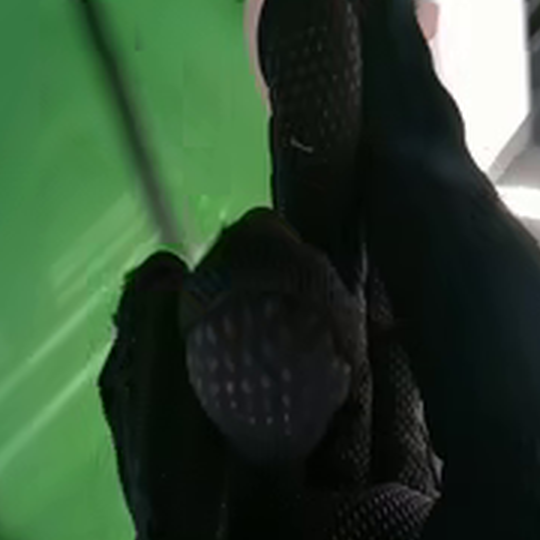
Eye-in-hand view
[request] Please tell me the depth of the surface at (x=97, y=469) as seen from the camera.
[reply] 43.8 inches
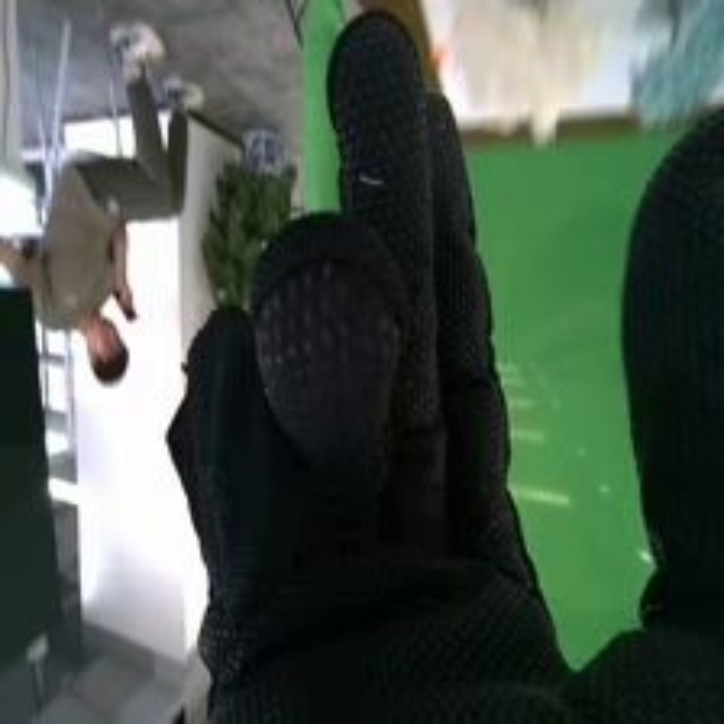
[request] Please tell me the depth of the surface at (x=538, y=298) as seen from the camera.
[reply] 38.3 inches
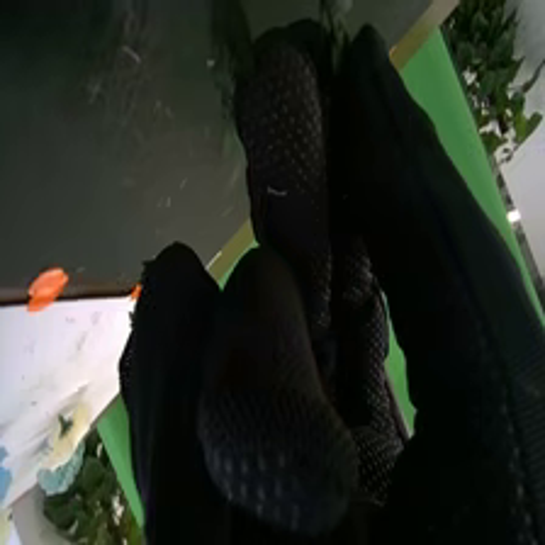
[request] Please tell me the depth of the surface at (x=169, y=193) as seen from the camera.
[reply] 5.9 inches
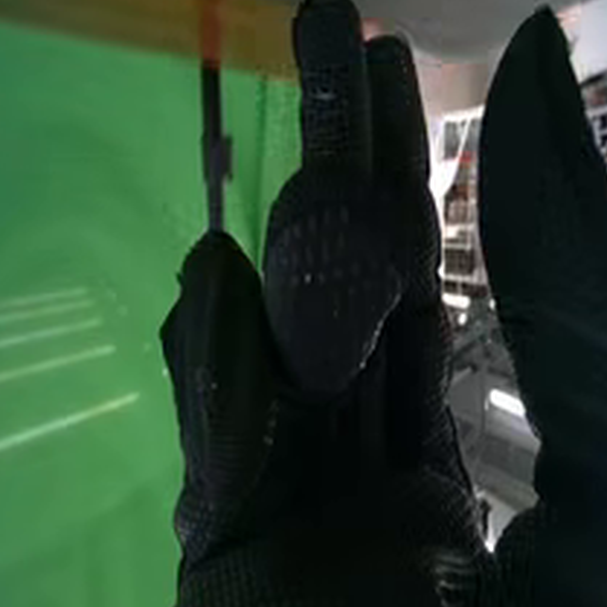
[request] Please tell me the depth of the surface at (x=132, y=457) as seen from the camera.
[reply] 43.2 inches
